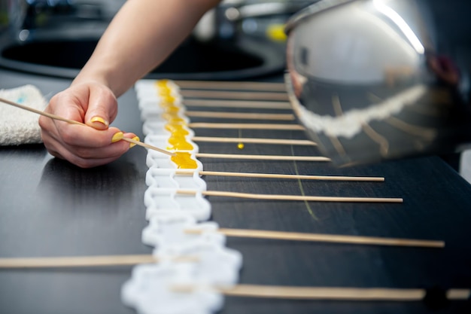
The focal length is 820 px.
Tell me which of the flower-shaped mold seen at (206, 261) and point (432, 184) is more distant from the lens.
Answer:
point (432, 184)
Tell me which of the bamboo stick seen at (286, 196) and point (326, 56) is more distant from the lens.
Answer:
the bamboo stick seen at (286, 196)
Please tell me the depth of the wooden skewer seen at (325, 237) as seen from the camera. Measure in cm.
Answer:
approx. 63.5 cm
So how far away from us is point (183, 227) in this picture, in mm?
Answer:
approx. 637 mm
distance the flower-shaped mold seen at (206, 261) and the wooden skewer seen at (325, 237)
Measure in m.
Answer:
approx. 0.100 m
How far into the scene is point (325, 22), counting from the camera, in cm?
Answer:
approx. 57.2 cm
